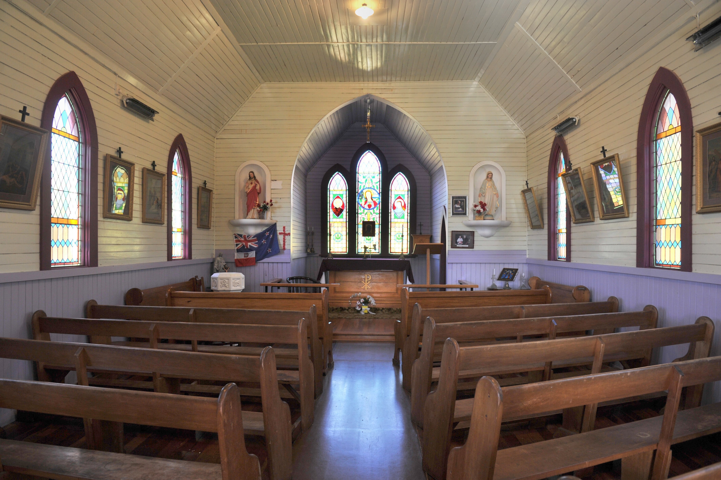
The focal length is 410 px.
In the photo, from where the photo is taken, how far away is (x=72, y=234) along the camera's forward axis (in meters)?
4.33

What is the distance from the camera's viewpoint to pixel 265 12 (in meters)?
5.77

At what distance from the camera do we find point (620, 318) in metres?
3.52

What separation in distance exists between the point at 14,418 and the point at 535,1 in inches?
274

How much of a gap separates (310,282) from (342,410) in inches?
283

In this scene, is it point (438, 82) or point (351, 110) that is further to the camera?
point (351, 110)

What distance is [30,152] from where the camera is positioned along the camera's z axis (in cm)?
357

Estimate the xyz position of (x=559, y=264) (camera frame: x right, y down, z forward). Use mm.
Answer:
(3082, 382, 6301)

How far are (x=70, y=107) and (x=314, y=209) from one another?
7.22 m

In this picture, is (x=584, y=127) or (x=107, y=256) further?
(x=584, y=127)

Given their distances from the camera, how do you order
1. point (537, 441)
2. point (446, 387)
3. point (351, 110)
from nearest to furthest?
point (446, 387) < point (537, 441) < point (351, 110)

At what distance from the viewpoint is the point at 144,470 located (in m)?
1.61

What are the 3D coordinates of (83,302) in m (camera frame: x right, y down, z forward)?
(-2.92, 0.66, 4.28)

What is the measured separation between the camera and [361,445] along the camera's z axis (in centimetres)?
292

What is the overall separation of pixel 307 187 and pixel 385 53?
16.6 ft

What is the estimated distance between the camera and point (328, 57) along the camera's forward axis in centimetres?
706

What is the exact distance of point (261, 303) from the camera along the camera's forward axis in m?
4.64

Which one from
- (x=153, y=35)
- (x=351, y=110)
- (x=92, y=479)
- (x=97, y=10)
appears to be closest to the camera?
(x=92, y=479)

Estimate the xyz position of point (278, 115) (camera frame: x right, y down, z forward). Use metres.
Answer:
(-1.63, -2.47, 8.08)

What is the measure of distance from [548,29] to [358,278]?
222 inches

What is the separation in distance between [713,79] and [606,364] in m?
2.73

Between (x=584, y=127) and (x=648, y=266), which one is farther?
(x=584, y=127)

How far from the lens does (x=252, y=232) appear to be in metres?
7.81
